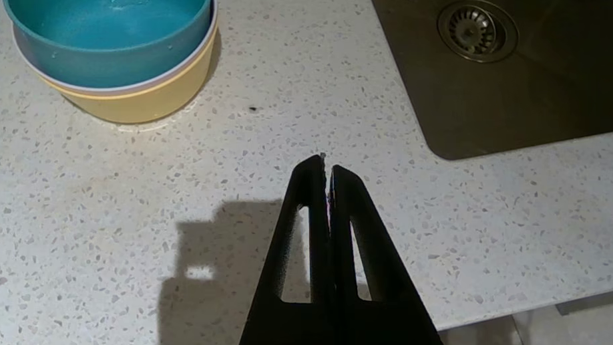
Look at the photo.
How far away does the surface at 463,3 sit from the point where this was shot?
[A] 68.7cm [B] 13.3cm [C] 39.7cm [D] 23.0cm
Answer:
A
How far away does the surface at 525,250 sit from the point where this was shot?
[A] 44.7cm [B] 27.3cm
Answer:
B
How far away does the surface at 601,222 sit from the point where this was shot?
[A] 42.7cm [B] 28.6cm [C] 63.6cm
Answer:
B
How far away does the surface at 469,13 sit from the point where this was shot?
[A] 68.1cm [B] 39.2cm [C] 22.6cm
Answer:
A
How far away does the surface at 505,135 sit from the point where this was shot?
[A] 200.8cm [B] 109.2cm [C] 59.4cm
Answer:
C
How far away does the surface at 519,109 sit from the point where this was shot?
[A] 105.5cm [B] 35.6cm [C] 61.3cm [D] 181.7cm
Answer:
C
